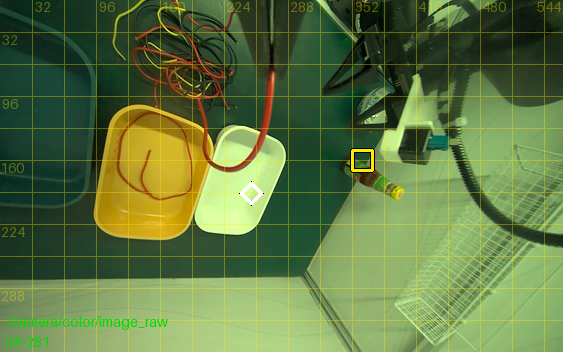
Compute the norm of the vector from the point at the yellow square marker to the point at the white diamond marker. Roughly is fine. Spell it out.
forty-one centimetres

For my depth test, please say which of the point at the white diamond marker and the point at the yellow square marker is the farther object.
the point at the yellow square marker

